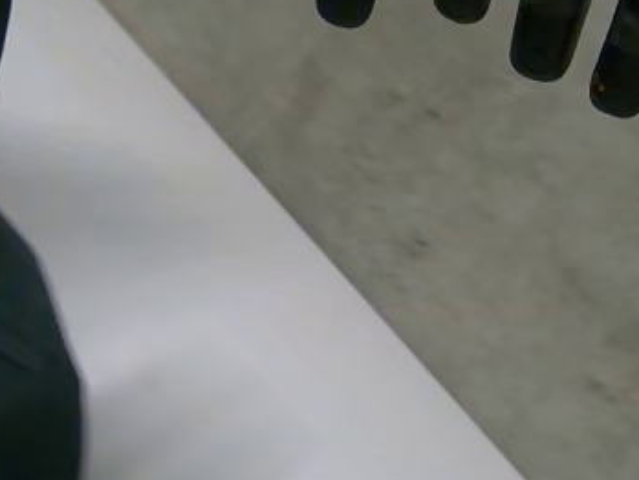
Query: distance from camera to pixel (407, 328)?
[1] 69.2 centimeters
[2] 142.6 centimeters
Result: 1
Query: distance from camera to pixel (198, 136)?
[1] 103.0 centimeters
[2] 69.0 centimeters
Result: 2
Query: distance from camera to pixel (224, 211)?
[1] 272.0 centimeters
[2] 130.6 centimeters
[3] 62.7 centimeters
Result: 3
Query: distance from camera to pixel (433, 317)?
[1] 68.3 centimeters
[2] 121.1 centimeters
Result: 1
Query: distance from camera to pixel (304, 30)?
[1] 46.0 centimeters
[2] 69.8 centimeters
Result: 2
